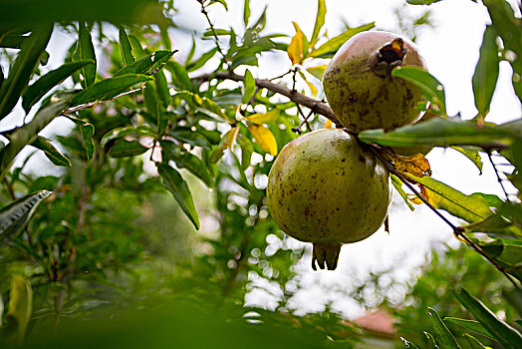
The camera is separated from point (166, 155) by 20.9 inches.
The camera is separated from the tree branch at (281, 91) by 18.7 inches.
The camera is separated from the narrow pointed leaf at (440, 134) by 9.9 inches.
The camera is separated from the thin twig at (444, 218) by 13.4 inches.
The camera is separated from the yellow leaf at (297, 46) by 18.6 inches.
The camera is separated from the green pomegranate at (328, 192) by 14.3 inches.
